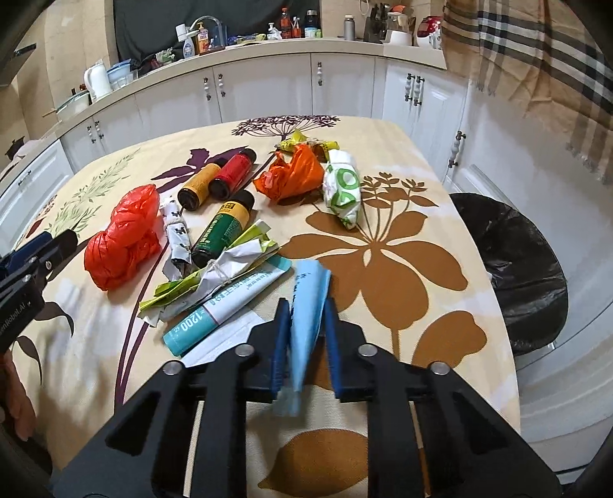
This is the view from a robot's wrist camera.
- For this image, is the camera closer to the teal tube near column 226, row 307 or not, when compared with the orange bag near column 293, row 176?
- yes
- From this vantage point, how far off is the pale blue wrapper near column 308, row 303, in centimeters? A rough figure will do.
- around 11 cm
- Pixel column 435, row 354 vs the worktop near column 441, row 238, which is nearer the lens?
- pixel column 435, row 354
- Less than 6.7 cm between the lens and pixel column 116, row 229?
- no
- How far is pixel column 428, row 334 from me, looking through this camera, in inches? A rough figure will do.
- around 4 in
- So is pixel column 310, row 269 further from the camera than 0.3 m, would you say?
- no
